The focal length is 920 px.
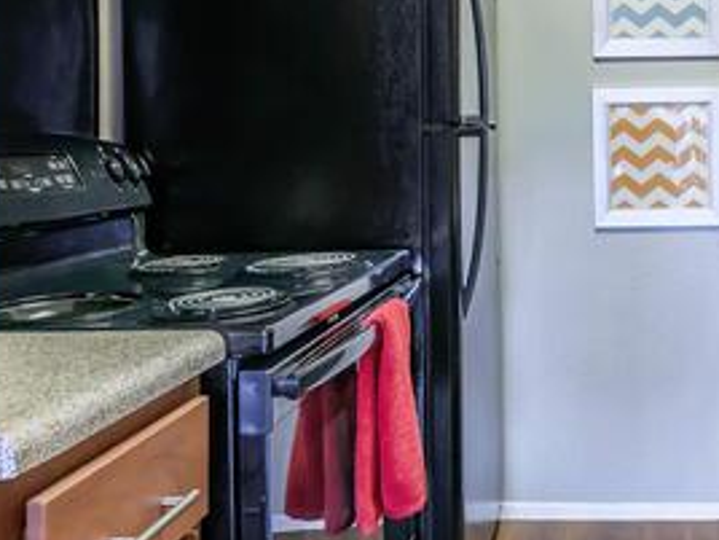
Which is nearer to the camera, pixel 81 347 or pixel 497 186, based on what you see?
pixel 81 347

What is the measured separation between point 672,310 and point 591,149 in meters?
0.56

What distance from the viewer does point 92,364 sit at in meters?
1.05

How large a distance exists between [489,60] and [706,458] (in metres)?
1.42

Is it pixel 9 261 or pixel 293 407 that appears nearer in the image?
pixel 293 407

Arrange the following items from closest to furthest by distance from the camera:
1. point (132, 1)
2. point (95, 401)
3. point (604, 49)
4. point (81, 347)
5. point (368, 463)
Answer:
point (95, 401)
point (81, 347)
point (368, 463)
point (132, 1)
point (604, 49)

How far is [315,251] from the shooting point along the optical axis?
2001mm

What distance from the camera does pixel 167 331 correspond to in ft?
3.94

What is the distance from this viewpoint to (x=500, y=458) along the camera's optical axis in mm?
2752

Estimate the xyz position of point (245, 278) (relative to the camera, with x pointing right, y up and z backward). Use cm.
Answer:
(-19, -1, -167)

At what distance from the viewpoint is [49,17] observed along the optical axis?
194 cm

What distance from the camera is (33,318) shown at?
1.35 metres

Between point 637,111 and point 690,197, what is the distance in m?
0.31

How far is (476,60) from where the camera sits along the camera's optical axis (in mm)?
2182

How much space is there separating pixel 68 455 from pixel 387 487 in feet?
2.31

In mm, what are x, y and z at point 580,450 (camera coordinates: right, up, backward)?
(693, -559, -2878)

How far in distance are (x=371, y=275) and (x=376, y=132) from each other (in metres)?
0.42

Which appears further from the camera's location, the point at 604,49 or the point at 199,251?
the point at 604,49

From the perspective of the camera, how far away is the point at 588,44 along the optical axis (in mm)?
2710

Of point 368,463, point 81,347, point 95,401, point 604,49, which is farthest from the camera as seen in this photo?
point 604,49

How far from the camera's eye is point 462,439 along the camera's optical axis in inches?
83.6

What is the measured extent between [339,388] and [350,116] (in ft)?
2.34

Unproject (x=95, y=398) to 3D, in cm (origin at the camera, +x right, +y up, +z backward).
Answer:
(-23, -11, -93)
